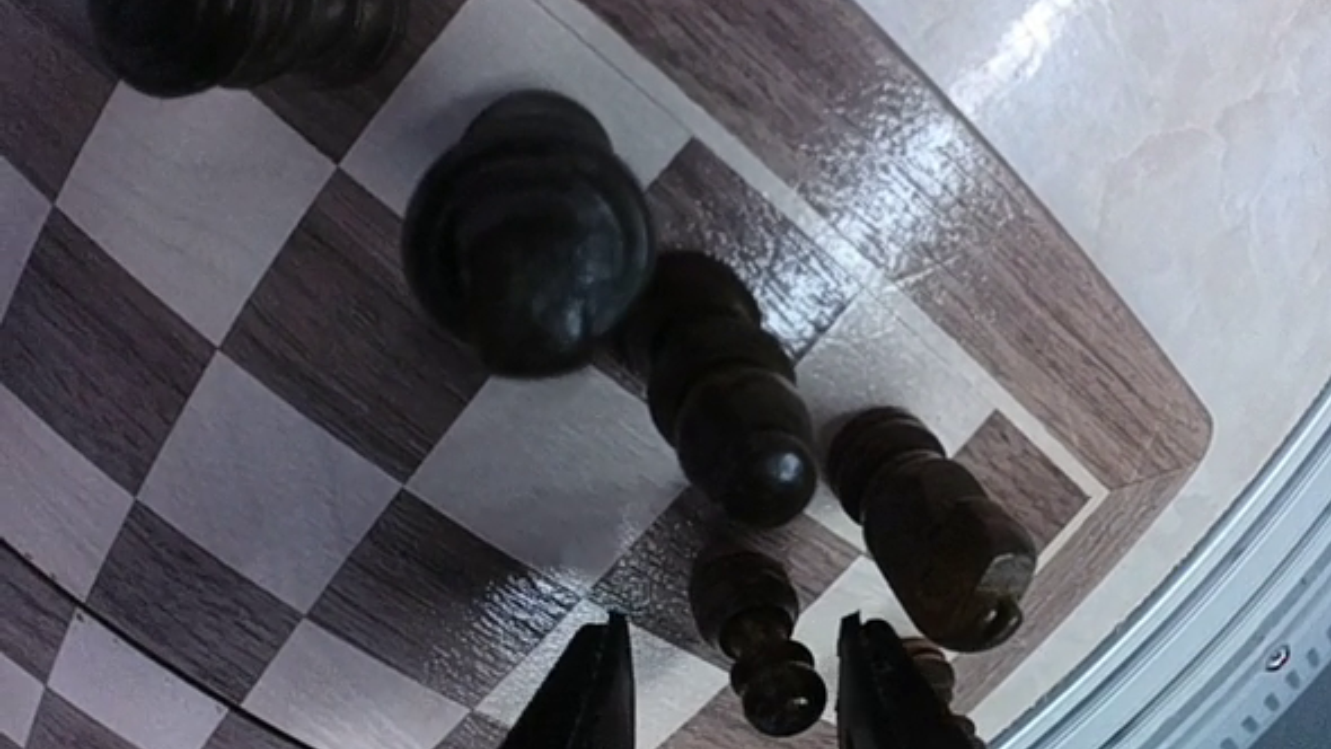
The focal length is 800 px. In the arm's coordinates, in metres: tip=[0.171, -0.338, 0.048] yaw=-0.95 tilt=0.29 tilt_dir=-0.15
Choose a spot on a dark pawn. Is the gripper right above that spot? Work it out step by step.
Dark pawn: at (761, 639)
Going straight down, the gripper lands at: (733, 655)
Error right in the image ≈ 0.004 m
Error up in the image ≈ 0.000 m
Image right, in the arm's axes = (cos(yaw), sin(yaw)) = (cos(-0.95), sin(-0.95)) = (0.582, -0.813)
Image up, in the arm's axes = (-sin(yaw), cos(yaw)) = (0.813, 0.582)
Move = error right × image right + error up × image up = 0.004 × (0.582, -0.813) + 0.000 × (0.813, 0.582) = (0.002, -0.003) m
New position = tip + move = (0.171, -0.338) + (0.002, -0.003) = (0.173, -0.341) m
Distance to move = √(0.002² + (-0.003)²) = 0.004 m
Lined up (within 0.02 m)? 0.004 < 0.02, so yes
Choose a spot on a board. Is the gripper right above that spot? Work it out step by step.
Board: at (745, 12)
Going straight down, the gripper lands at: (733, 655)
Error right in the image ≈ 0.006 m
Error up in the image ≈ 0.078 m
Image right, in the arm's axes = (cos(yaw), sin(yaw)) = (cos(-0.95), sin(-0.95)) = (0.582, -0.813)
Image up, in the arm's axes = (-sin(yaw), cos(yaw)) = (0.813, 0.582)
Move = error right × image right + error up × image up = 0.006 × (0.582, -0.813) + 0.078 × (0.813, 0.582) = (0.067, 0.041) m
New position = tip + move = (0.171, -0.338) + (0.067, 0.041) = (0.238, -0.297) m
Distance to move = √(0.067² + 0.041²) = 0.079 m
Lined up (within 0.02 m)? 0.079 ≥ 0.02, so no
